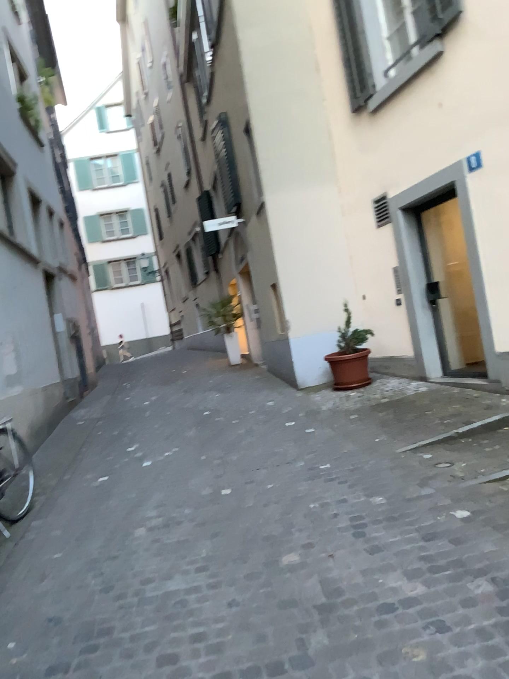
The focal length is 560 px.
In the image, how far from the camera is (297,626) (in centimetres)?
236

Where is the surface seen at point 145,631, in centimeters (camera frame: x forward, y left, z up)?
(246, 47, -130)

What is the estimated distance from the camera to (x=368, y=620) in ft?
7.59

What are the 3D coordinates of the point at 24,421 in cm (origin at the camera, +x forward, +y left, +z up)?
(499, 203, -79)

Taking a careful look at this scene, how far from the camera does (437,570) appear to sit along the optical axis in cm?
262

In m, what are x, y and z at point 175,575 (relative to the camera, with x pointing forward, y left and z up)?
(2.92, 0.41, -1.26)

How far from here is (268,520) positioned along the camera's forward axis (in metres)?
3.47

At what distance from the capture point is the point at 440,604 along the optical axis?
2.35 m

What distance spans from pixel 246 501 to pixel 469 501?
142 centimetres

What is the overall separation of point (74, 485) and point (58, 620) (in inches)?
82.9

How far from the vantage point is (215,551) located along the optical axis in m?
3.13

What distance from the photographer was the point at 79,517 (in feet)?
12.9

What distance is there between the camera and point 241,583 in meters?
2.76

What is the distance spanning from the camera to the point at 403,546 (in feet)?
9.47
